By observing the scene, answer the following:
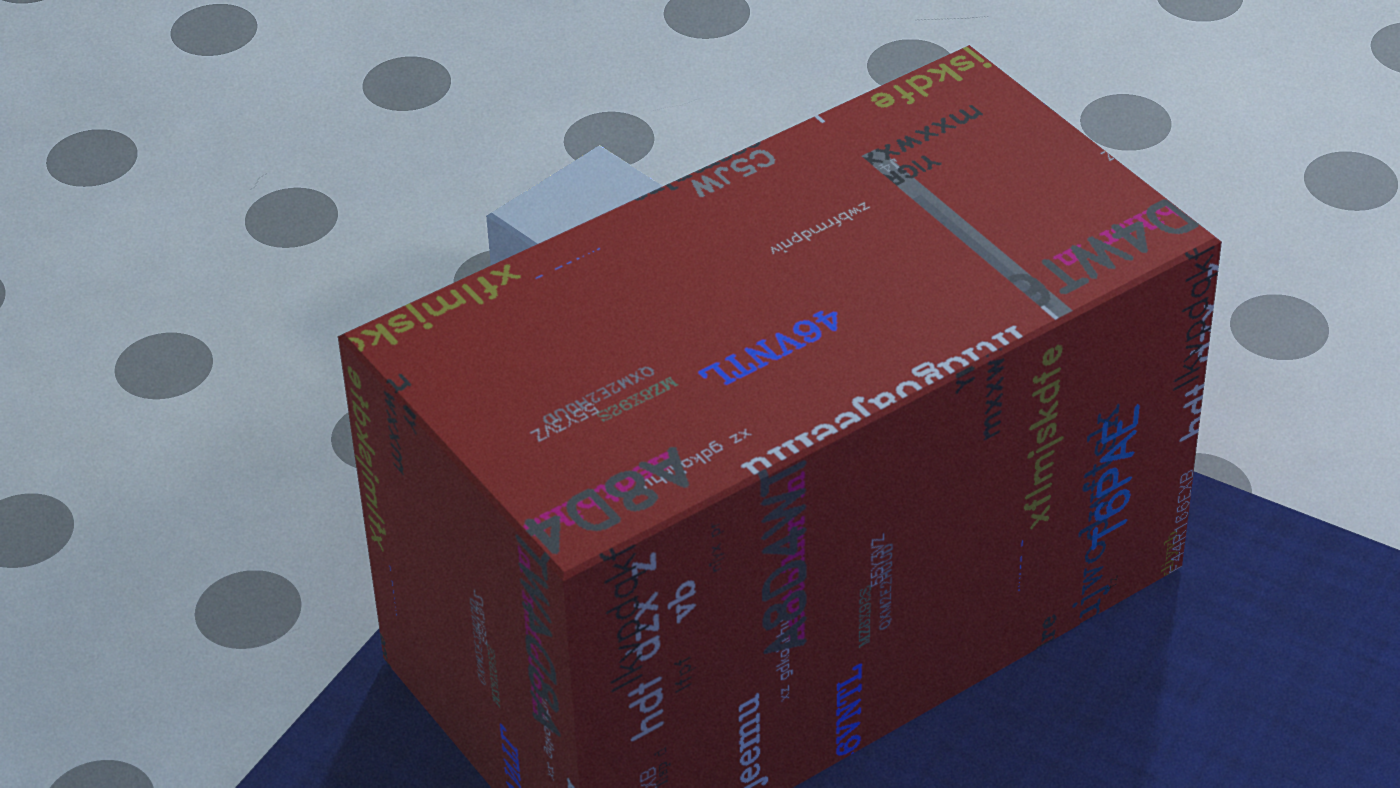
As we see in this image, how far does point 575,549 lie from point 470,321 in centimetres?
5.3

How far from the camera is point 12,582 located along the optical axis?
55.7 cm

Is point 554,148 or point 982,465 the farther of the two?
point 554,148

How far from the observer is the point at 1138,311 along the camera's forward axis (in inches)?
19.41

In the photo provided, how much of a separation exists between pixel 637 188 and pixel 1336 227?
0.145 m

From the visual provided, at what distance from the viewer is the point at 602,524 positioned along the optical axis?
452mm

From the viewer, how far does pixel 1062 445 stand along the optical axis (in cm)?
50.2

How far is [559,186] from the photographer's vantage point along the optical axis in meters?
0.585

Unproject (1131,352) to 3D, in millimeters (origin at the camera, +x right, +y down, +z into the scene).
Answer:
(70, -7, 499)

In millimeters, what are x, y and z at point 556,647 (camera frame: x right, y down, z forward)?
(-21, 38, 459)

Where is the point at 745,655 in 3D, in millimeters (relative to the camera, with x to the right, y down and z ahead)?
(7, 41, 483)

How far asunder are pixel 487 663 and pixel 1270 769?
0.134m

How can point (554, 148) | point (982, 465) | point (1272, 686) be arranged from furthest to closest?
1. point (554, 148)
2. point (1272, 686)
3. point (982, 465)

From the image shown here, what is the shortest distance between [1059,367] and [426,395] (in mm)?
101

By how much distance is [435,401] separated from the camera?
0.472 meters

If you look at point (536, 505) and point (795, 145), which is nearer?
point (536, 505)

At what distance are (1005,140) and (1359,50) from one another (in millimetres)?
176

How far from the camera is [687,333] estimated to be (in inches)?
18.96

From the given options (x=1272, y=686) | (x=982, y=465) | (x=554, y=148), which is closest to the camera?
(x=982, y=465)

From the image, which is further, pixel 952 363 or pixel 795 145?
pixel 795 145

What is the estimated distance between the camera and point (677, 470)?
46.0cm

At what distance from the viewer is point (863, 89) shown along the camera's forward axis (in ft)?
2.151
